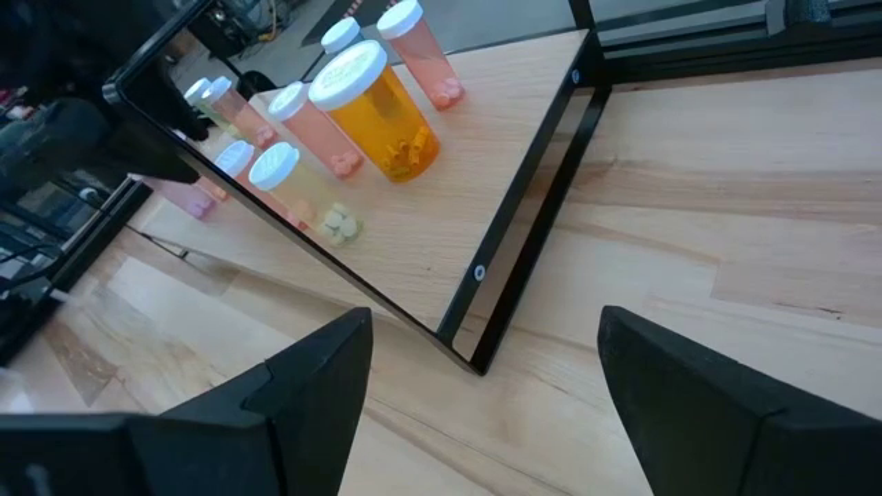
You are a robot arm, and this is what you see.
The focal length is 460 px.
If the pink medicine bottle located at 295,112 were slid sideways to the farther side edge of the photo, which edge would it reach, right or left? right
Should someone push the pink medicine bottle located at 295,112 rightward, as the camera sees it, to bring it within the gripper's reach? yes
